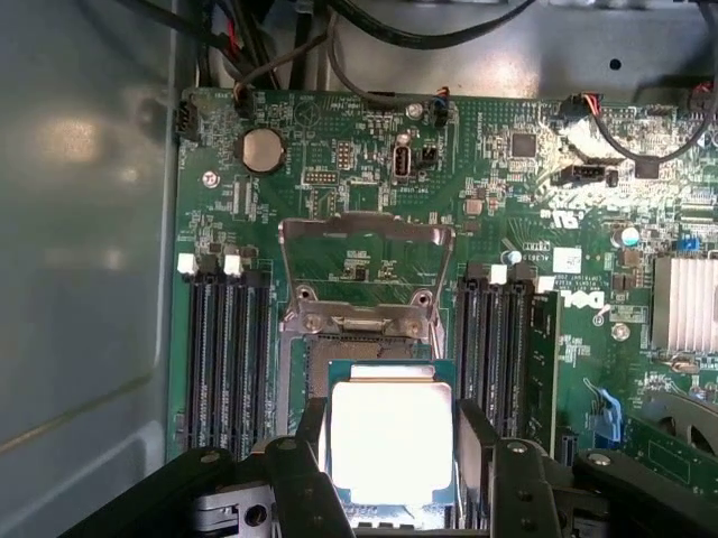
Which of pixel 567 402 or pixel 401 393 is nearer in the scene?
pixel 401 393

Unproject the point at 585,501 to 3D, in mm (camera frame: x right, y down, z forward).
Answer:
(47, 47, 91)

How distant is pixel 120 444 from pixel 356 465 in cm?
10.3

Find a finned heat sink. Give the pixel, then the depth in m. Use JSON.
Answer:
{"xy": [684, 304], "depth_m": 0.195}

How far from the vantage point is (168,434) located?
20.9 centimetres

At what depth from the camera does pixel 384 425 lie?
0.456ft

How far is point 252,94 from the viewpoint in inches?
8.15

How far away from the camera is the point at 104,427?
163 millimetres

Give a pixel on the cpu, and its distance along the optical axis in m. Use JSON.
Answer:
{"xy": [392, 444], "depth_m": 0.138}

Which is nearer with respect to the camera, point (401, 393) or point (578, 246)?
point (401, 393)

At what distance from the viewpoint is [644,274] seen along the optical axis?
20.6 cm

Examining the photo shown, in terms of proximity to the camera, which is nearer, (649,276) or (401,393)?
(401,393)

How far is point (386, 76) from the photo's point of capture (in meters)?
0.221

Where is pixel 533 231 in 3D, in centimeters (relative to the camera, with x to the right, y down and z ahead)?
(8.2, -2.0, 20.6)

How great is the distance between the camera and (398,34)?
0.162 m

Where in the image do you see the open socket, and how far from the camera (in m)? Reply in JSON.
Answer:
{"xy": [339, 350], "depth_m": 0.203}

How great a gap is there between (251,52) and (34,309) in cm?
15.3

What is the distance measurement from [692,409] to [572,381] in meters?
0.053

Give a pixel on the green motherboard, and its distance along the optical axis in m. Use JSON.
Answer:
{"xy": [337, 168], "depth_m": 0.208}

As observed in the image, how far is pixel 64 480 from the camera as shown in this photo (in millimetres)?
142
